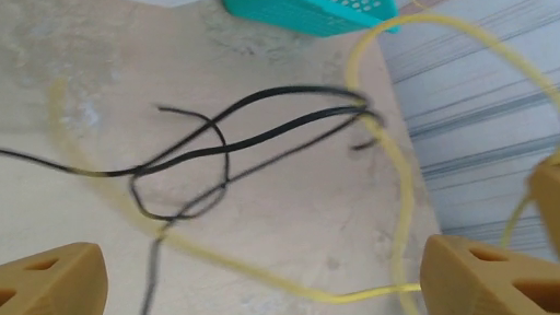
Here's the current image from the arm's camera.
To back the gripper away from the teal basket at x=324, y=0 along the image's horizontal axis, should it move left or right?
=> left
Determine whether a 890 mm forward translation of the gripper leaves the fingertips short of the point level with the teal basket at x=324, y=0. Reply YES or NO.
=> NO.
